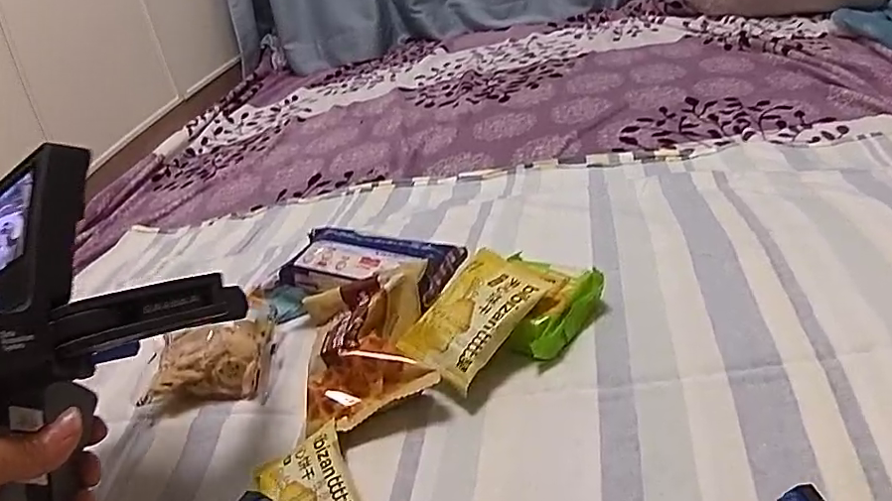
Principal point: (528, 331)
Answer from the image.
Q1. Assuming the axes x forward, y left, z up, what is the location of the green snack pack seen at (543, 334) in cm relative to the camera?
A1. (31.5, -0.8, -0.8)

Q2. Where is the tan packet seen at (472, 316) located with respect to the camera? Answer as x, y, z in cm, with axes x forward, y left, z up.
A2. (31.3, 2.9, 0.2)

